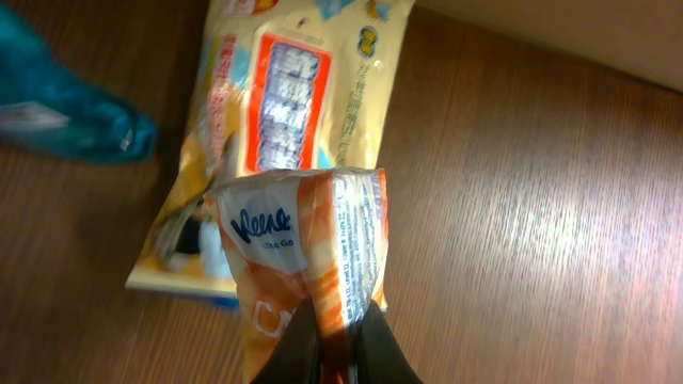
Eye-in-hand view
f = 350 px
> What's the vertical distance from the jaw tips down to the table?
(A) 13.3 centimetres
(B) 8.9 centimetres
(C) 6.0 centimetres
A
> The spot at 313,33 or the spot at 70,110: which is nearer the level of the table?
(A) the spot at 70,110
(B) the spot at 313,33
B
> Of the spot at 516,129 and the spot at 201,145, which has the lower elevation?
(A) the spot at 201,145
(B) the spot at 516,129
B
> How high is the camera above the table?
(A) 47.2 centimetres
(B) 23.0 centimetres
B
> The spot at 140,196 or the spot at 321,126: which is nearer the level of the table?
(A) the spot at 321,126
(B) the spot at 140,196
B
